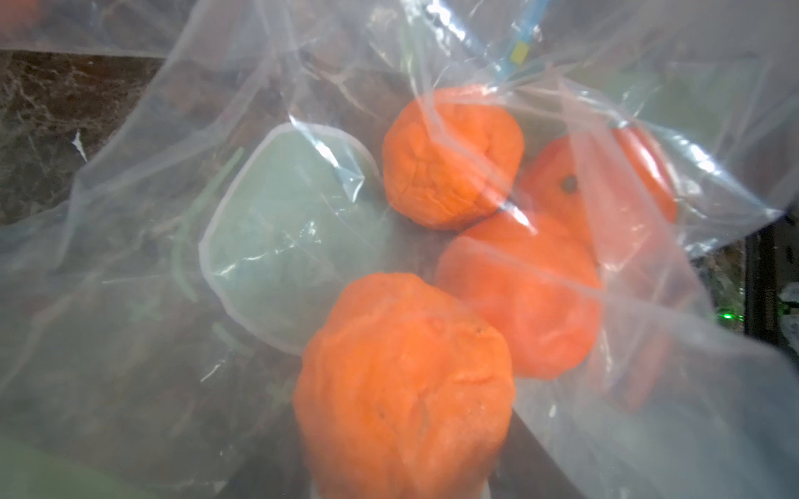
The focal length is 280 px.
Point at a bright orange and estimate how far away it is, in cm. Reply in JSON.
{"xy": [403, 394], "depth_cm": 6.9}
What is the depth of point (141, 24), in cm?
16.9
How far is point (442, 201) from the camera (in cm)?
12.6
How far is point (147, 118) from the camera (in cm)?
15.6
